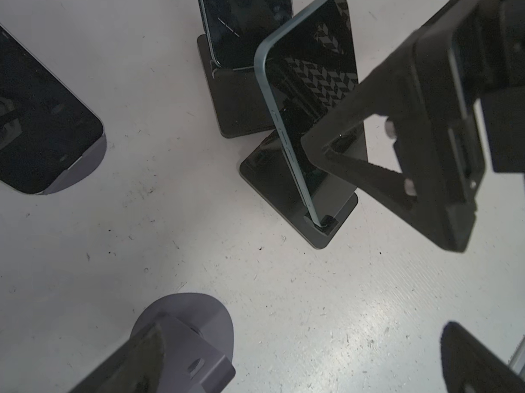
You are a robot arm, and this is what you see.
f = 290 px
For the jaws to point directly at the grey-edged phone at (17, 117), the camera frame direction is up.
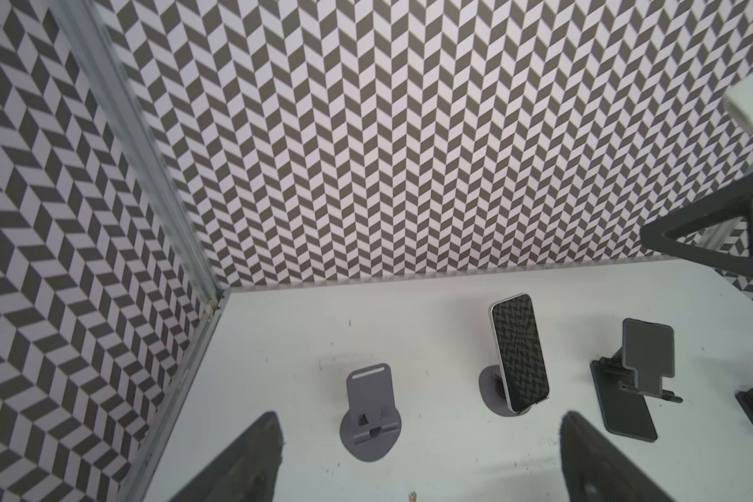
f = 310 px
For the jaws to point directly at the grey stand at (373, 423), the camera frame direction is down.
